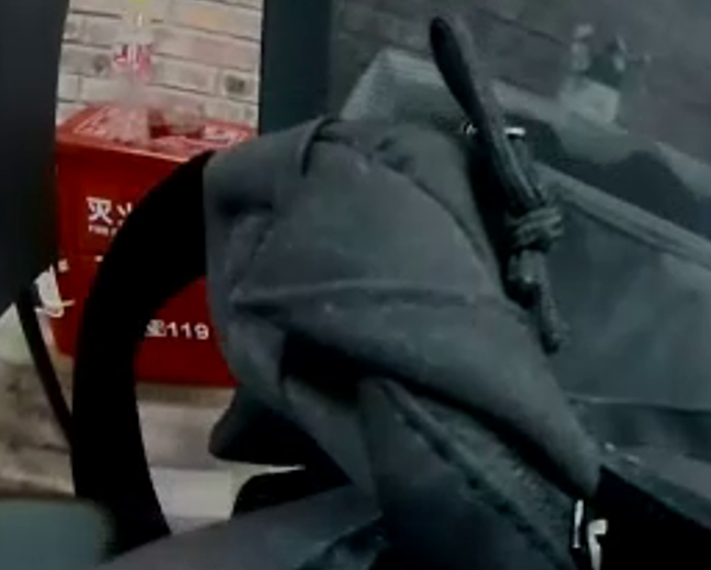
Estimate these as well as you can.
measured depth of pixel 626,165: 0.256 m
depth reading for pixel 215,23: 0.739 m
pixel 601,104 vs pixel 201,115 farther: pixel 201,115
